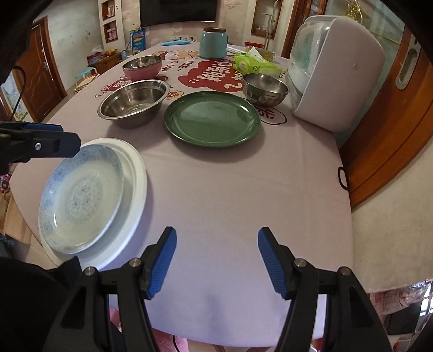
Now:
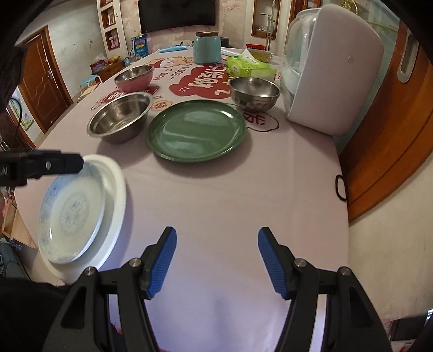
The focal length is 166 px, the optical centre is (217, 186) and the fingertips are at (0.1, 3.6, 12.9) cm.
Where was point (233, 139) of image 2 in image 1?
[248, 129]
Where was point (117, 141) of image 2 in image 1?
[129, 126]
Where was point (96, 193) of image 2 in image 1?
[111, 178]
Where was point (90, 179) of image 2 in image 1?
[103, 163]
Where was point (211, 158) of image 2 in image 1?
[229, 145]
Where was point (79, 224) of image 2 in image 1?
[90, 210]
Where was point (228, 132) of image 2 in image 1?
[243, 123]
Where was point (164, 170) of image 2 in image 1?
[184, 155]
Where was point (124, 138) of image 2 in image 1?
[137, 123]
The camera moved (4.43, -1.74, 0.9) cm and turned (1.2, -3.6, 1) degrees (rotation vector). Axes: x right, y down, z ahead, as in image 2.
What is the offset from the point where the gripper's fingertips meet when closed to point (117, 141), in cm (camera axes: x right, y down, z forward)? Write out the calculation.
Match in image 1: (129, 126)
Lens distortion: too large to triangulate
Depth by eye ≈ 26.6 cm
Right of the camera ≈ -19.1 cm
Down from the camera ≈ -8.6 cm
Offset = (right, down, depth) - fingertips = (-19.1, -8.6, 26.6) - (0.1, 3.6, 12.9) = (-19.2, -12.2, 13.7) cm
Is that point where the fingertips would close? no
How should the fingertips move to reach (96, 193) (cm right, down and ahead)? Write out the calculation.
Match in image 1: (111, 178)
Lens distortion: too large to triangulate
Depth by eye ≈ 21.3 cm
Right of the camera ≈ -19.4 cm
Down from the camera ≈ 1.2 cm
Offset = (right, down, depth) - fingertips = (-19.4, 1.2, 21.3) - (0.1, 3.6, 12.9) = (-19.5, -2.4, 8.4) cm
Is that point where the fingertips would close? no
